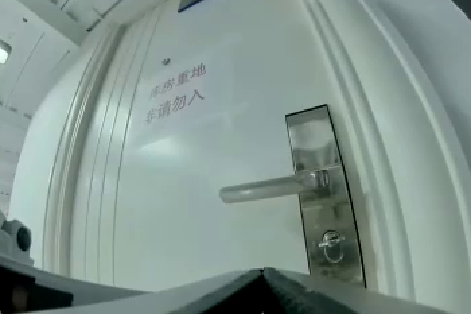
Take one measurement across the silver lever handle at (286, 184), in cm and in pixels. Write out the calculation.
Actual size: about 12.9 cm
Edges: (219, 195), (328, 178)
Size in pixels = sqrt((328 - 219)^2 + (195 - 178)^2) = 110 px
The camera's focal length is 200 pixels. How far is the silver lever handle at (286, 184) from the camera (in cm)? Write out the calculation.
Depth = focal length * actual size / size in pixels = 200 * 12.9 / 110 = 23.5 cm
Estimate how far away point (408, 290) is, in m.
0.170
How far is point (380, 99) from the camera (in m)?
0.228
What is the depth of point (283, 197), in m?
0.285
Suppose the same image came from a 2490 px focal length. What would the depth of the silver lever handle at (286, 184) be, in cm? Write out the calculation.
Depth = focal length * actual size / size in pixels = 2490 * 12.9 / 110 = 292.0 cm
